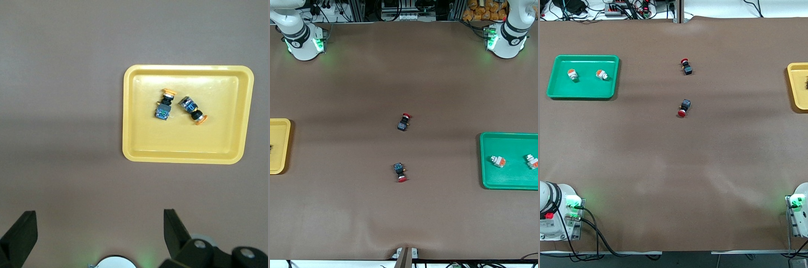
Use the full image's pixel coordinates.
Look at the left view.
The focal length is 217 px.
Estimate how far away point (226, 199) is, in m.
0.646
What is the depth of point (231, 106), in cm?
58.5
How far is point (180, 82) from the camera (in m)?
0.583
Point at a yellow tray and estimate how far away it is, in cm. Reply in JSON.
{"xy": [186, 151], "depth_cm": 62.3}
